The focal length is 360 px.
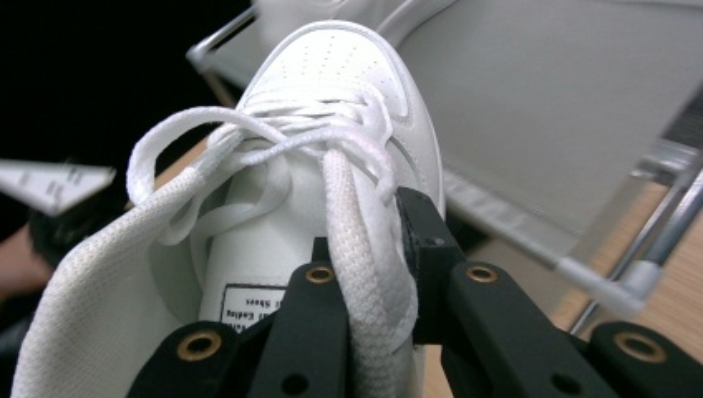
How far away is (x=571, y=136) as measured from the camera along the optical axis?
0.224 meters

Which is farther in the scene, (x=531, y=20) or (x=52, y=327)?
(x=531, y=20)

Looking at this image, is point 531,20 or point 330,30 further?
point 531,20

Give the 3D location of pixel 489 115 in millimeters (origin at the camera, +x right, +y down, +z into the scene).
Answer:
(99, -59, 254)

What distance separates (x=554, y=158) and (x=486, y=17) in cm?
17.2

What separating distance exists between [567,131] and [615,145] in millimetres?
27

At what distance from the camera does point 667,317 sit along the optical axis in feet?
1.028

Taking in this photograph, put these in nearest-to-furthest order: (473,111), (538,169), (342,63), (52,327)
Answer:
1. (52,327)
2. (342,63)
3. (538,169)
4. (473,111)

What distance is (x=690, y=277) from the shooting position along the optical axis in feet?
1.068

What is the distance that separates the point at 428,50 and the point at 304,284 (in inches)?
11.62

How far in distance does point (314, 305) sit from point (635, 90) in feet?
0.868

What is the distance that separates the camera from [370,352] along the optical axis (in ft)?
0.211

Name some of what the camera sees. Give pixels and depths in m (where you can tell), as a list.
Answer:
- rack (562,108): 0.238 m
- white sneaker (315,166)

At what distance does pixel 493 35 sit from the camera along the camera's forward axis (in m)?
0.304

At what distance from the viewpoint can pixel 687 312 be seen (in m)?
0.312

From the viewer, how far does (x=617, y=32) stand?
0.261 meters

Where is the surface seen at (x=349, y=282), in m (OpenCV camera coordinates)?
(0.000, 0.017, 0.071)

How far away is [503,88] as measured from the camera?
265 millimetres
